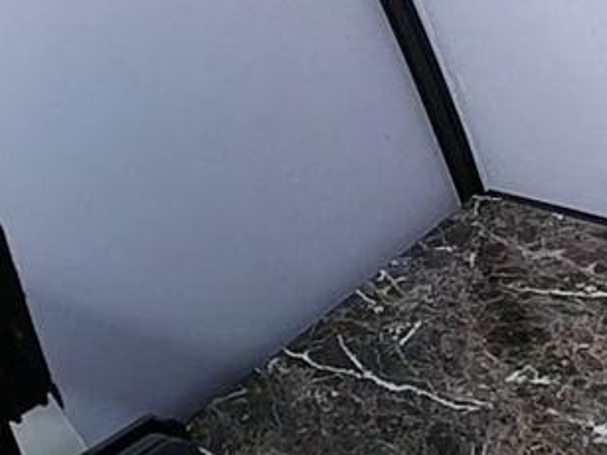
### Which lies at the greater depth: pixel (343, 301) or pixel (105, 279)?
pixel (343, 301)

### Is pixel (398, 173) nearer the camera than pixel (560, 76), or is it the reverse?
pixel (560, 76)

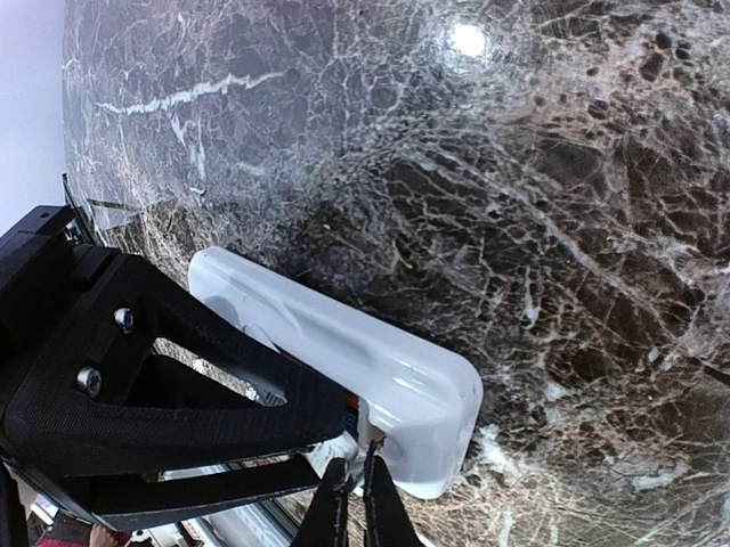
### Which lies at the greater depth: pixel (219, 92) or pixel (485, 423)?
pixel (219, 92)

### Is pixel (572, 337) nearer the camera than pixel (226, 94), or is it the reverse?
pixel (572, 337)

